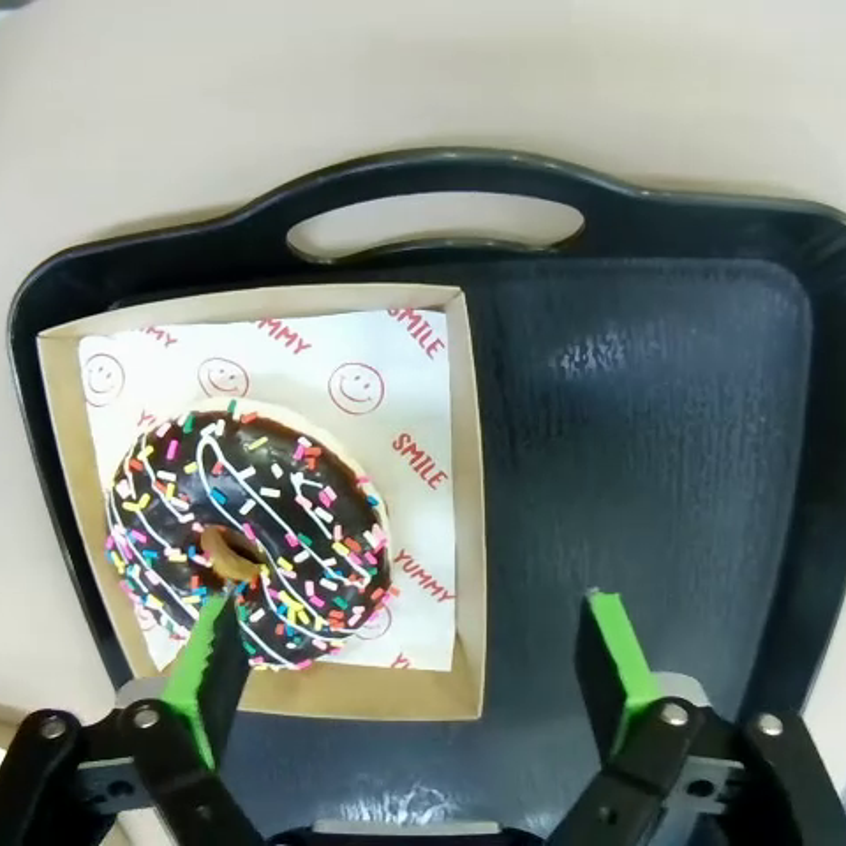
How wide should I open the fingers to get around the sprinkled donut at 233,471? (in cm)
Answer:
Roughly 9 centimetres.
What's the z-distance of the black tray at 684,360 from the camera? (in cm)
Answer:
Estimated at 19 centimetres.
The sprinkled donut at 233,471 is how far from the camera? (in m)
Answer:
Looks like 0.18 metres.
